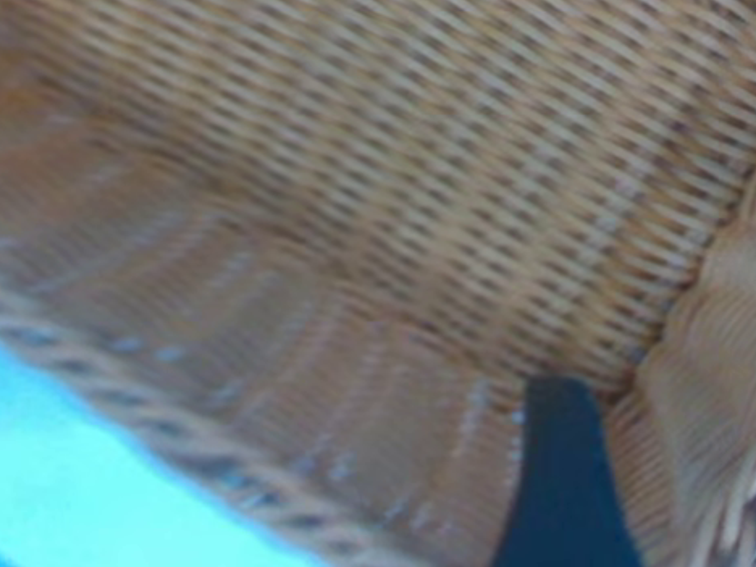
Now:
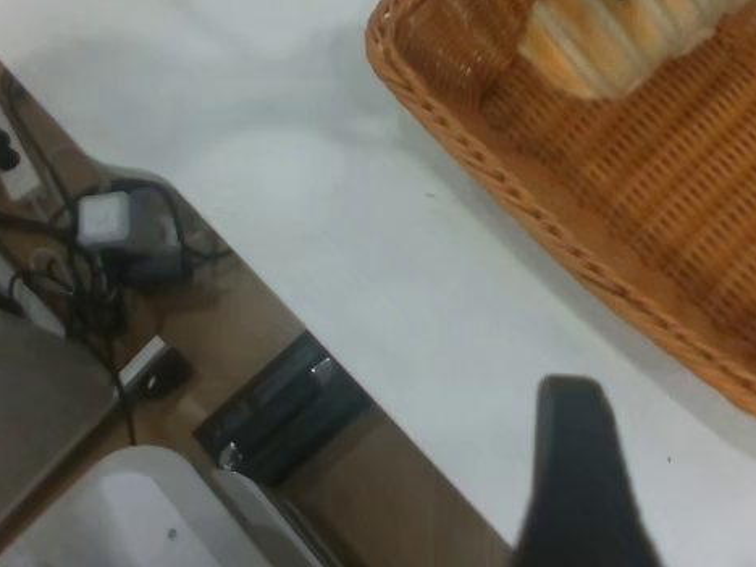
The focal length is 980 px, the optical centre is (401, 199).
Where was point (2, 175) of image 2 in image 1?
out of view
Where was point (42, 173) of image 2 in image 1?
out of view
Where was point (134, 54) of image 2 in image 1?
out of view
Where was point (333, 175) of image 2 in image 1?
out of view
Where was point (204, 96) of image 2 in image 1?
out of view
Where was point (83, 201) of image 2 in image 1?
out of view
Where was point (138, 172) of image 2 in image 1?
out of view
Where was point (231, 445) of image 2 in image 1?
hidden
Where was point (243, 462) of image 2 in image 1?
hidden
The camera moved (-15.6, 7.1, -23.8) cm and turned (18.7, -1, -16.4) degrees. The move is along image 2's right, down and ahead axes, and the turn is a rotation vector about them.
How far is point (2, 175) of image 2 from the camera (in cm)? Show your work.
In image 1: out of view, so can't triangulate
Depth by eye ~ 163.2 cm
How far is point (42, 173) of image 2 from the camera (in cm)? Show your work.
In image 1: out of view, so can't triangulate
Depth by eye ~ 161.2 cm
